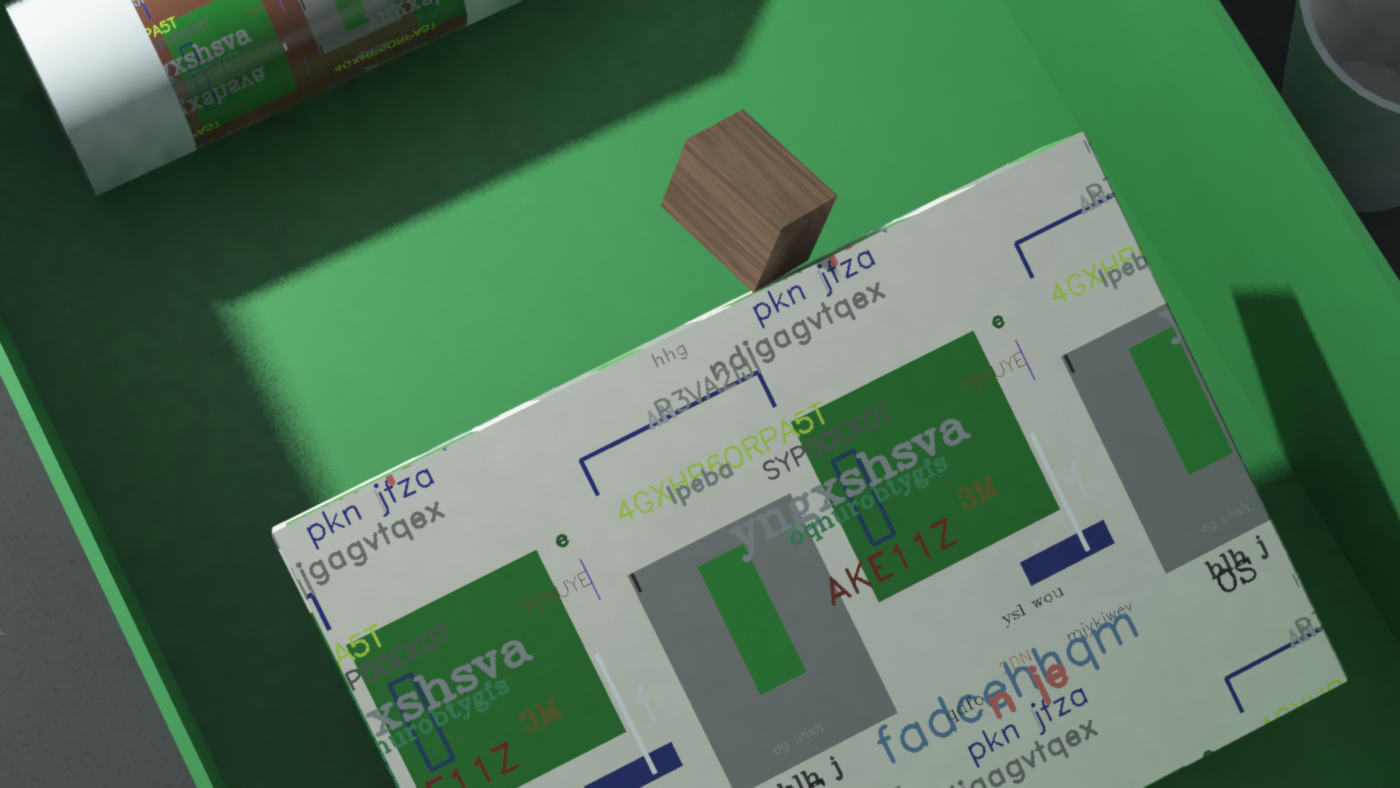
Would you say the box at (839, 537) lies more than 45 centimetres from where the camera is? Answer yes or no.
yes

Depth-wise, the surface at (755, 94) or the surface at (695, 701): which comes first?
the surface at (695, 701)

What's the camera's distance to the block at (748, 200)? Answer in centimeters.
about 98.3 centimetres

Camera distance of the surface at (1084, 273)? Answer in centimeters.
about 99.7 centimetres

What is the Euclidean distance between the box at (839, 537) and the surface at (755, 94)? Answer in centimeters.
about 23.8 centimetres

